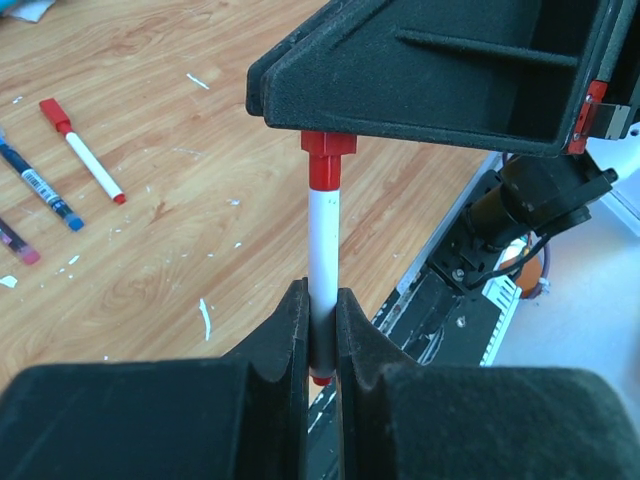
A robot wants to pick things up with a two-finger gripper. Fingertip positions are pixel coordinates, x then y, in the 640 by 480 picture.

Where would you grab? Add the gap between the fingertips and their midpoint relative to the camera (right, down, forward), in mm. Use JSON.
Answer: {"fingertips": [[64, 162], [101, 148]], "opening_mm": 31, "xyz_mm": [-203, -74, 323]}

